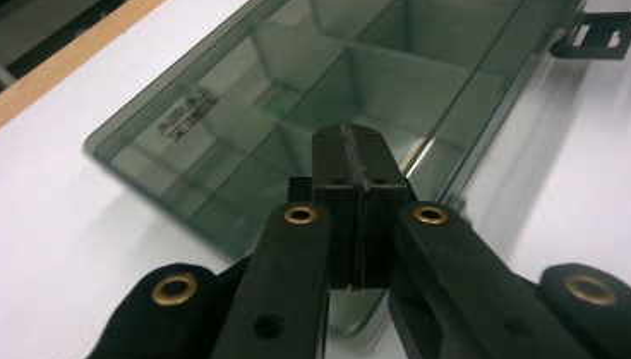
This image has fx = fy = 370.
Please report how much more distance separates the camera from point x=28, y=253 than from point x=345, y=225. 101 mm.
Please report how much more distance separates the camera from point x=621, y=227 than from point x=326, y=251. 63 mm.
Please report how much more distance separates the camera from point x=55, y=337 than from point x=146, y=188. 24 mm.
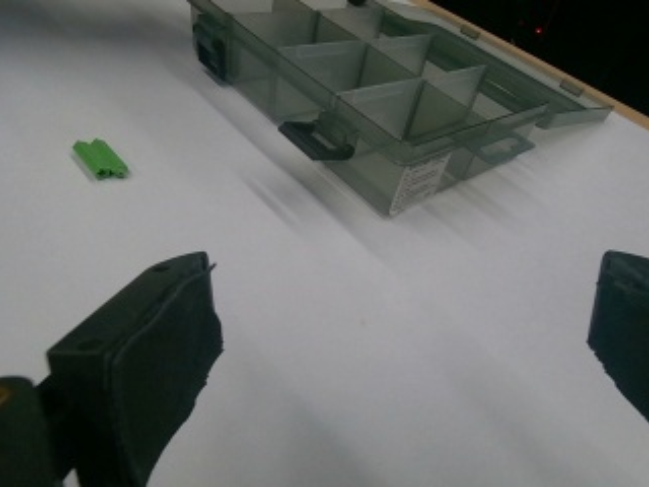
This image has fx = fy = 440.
Please report how much more distance separates the camera from the box at x=380, y=86 than from point x=201, y=453. 93 mm.
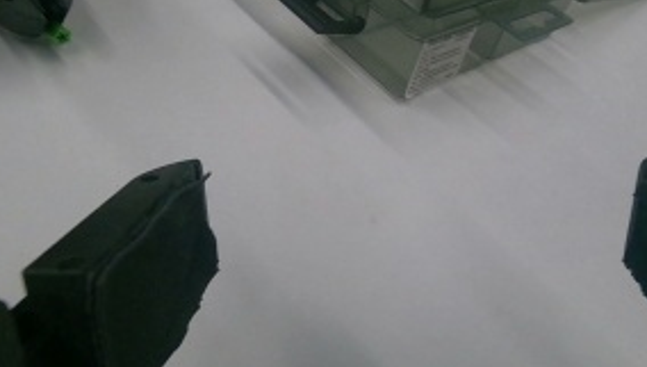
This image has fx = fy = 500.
Please report how much more distance separates the camera from point x=183, y=33 than from point x=215, y=210. 54 mm.
